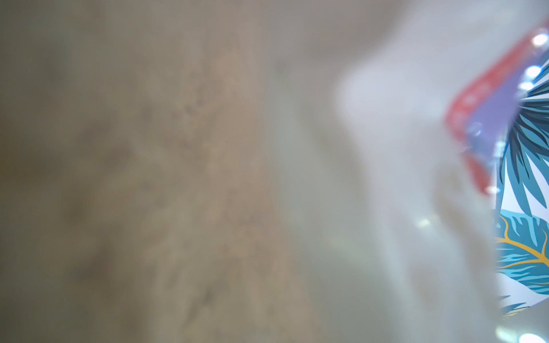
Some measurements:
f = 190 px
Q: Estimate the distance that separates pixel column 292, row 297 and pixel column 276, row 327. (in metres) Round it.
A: 0.04 metres
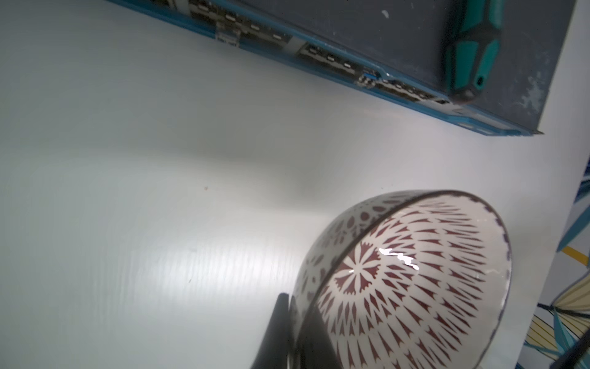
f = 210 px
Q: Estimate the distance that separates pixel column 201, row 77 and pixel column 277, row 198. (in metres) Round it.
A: 0.10 metres
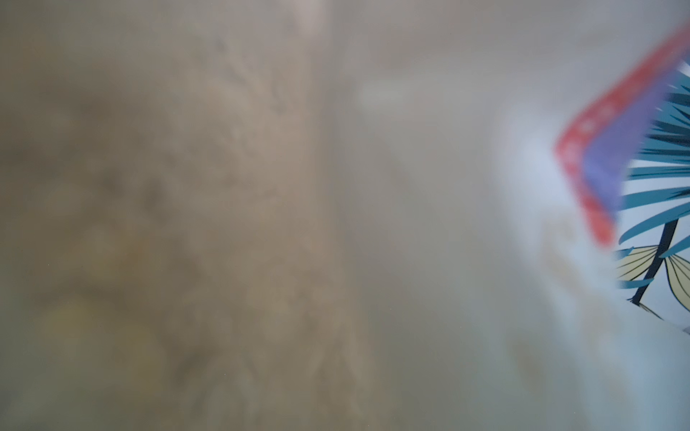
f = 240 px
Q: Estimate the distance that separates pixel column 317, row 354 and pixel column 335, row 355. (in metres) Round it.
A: 0.01 metres
